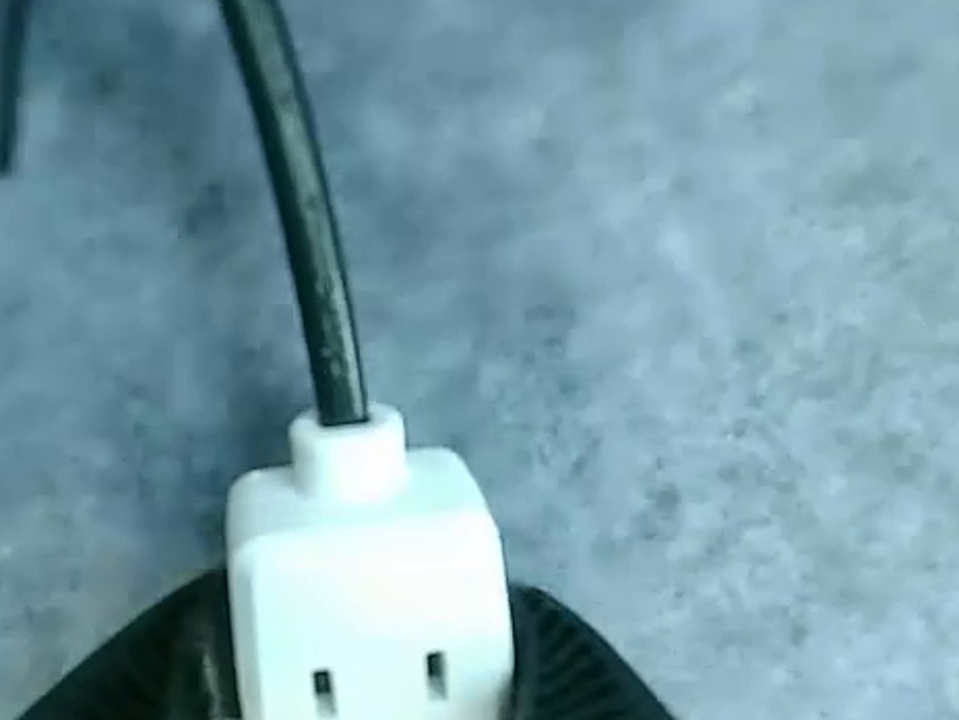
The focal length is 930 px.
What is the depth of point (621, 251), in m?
0.118
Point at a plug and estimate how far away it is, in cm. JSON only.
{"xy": [370, 601], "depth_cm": 10.0}
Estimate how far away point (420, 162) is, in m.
0.113
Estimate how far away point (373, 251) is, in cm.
11.7
